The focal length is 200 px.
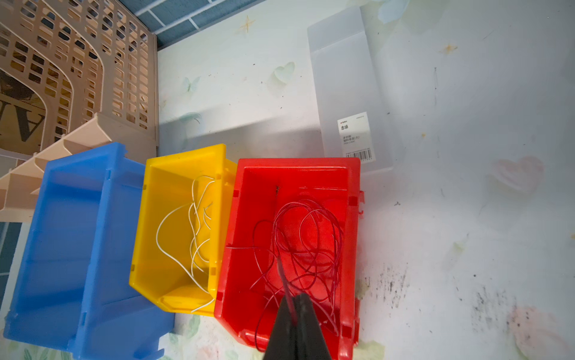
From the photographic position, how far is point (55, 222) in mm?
277

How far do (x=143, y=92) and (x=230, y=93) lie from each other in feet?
0.589

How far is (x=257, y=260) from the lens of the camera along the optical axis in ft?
0.753

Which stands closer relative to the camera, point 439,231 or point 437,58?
point 439,231

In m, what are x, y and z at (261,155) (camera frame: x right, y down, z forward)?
(-0.042, -0.043, 0.297)

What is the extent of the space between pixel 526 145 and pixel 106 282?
1.444ft

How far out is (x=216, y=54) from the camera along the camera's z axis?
0.380 m

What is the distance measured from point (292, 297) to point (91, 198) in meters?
0.386

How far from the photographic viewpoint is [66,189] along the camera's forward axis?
291mm

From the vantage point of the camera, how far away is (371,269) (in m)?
0.217

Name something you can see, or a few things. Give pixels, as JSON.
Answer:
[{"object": "red cable", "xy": [282, 274]}]

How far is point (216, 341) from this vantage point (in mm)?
261

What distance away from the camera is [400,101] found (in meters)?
0.243

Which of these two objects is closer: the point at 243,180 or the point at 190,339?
the point at 243,180

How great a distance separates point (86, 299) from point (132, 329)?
0.207 feet

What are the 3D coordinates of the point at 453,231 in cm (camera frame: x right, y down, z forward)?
(16.1, 4.1, 20.0)

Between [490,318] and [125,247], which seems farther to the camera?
[125,247]

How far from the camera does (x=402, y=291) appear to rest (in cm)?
20.4
